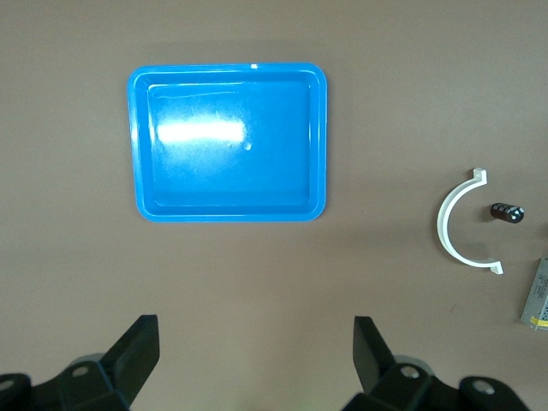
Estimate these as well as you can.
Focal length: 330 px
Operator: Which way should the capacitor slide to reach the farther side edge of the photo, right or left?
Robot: left
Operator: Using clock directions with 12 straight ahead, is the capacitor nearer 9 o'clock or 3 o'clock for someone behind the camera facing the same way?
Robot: 3 o'clock
